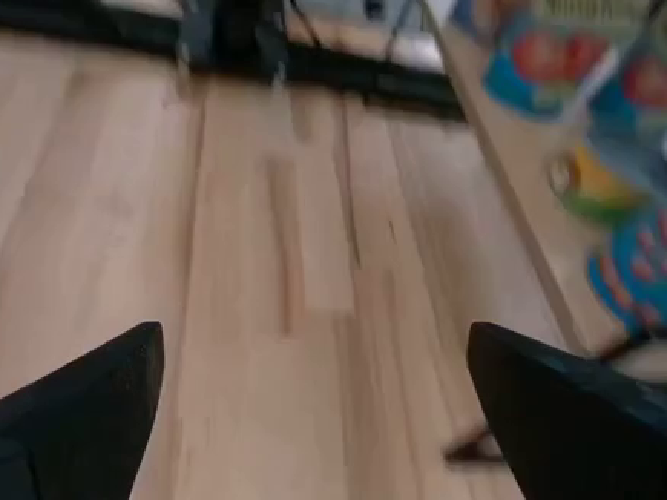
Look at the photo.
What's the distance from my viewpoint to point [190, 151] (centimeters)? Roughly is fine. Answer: Approximately 46 centimeters
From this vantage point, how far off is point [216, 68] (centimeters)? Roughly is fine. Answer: Approximately 55 centimeters
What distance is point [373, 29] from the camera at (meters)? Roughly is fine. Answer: Approximately 0.70 meters
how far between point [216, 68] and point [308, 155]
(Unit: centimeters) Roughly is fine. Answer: Approximately 16 centimeters
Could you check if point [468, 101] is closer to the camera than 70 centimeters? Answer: Yes
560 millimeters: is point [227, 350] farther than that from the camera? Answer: No
